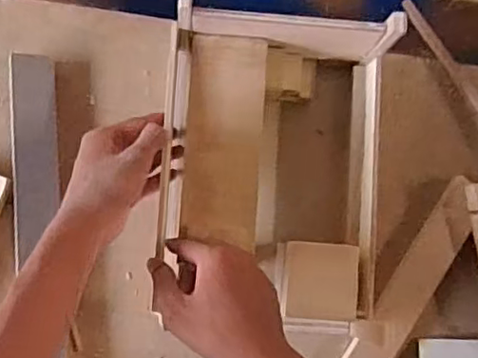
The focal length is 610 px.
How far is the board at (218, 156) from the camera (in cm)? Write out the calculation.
Edge pixels: (231, 37), (216, 241)
Real size ≈ 18.5 cm
Size in pixels = √((231 − 216)² + (241 − 37)²) = 205 px
Distance from the camera = focal length × real size / size in pixels = 610 × 18.5 / 205 = 55.0 cm
